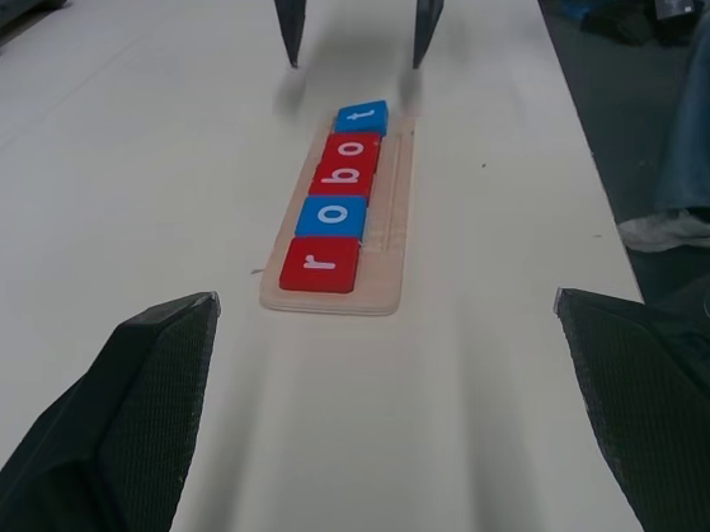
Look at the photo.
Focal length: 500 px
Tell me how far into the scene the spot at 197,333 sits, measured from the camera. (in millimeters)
93 mm

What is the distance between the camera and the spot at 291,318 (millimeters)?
206 mm

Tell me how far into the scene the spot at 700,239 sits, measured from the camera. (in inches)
41.7 in

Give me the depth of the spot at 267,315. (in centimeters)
20.8 cm

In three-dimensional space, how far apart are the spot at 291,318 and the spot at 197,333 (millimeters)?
113 mm

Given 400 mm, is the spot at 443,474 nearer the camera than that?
yes

